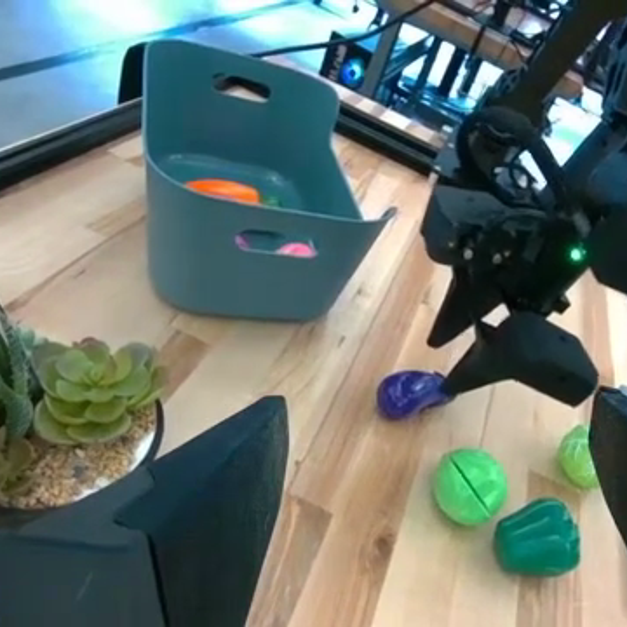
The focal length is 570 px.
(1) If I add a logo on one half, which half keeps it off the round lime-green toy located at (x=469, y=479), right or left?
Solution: Left
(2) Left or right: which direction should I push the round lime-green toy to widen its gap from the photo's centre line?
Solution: Right
